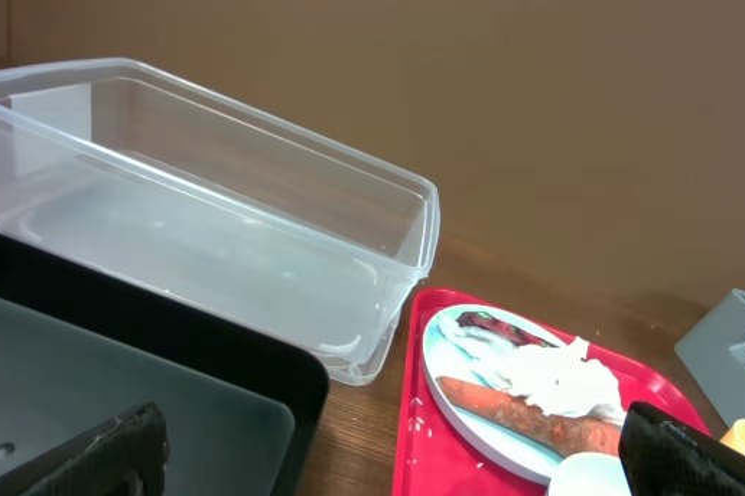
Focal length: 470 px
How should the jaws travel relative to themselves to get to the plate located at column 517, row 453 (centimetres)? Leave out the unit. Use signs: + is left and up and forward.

[-8.6, -19.8, 16.8]

